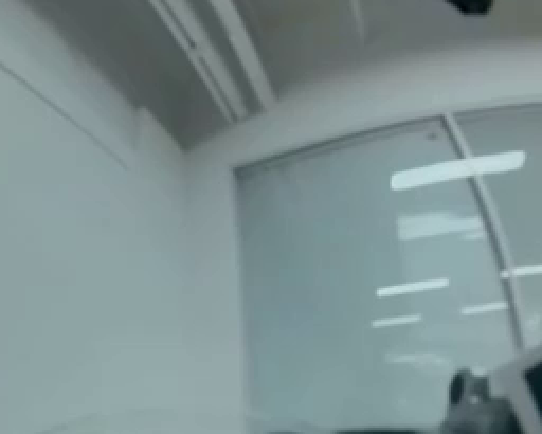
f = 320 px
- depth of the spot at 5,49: 31.4 in.
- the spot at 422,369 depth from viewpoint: 42.1 in.
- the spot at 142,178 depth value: 54.1 in.
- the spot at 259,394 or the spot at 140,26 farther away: The spot at 140,26.
